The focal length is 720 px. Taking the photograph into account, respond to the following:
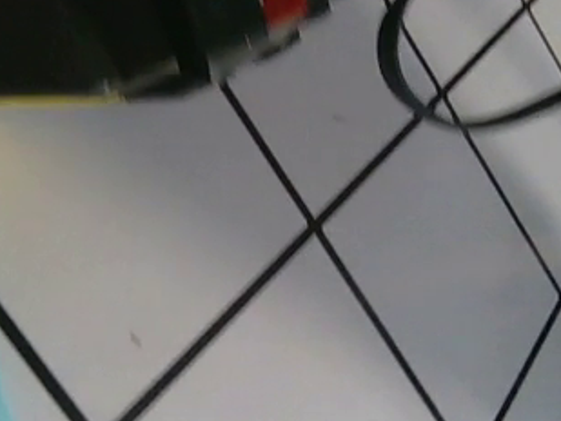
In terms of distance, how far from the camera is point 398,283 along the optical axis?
0.818 ft

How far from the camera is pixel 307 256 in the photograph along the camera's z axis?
0.223 metres

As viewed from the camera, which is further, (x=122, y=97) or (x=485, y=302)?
(x=485, y=302)

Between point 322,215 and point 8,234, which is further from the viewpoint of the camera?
point 322,215

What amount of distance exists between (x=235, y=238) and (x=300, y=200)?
3.1cm

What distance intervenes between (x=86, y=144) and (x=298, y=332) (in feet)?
0.271

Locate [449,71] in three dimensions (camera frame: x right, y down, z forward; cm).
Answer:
(6.6, -5.5, 30.6)

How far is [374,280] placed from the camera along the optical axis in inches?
9.50

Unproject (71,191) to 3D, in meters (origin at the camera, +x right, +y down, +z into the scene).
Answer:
(-0.052, -0.005, 0.174)

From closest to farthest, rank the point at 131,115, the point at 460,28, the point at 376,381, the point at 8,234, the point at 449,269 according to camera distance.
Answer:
the point at 8,234 < the point at 131,115 < the point at 376,381 < the point at 449,269 < the point at 460,28

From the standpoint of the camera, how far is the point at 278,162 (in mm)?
226

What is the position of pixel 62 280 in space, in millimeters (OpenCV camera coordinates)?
(-52, 17, 165)

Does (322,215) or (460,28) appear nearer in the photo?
(322,215)

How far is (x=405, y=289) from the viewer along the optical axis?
0.823 ft

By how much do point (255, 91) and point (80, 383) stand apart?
10.8cm

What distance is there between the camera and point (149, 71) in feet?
0.399

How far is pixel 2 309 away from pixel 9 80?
0.202ft

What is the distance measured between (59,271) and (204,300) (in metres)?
0.043

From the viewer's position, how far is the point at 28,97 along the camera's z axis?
11.6cm

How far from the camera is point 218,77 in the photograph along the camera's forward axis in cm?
10.3

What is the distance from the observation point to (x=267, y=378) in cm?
20.0

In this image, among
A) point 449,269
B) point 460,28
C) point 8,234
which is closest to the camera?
point 8,234

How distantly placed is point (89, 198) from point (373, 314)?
104 millimetres
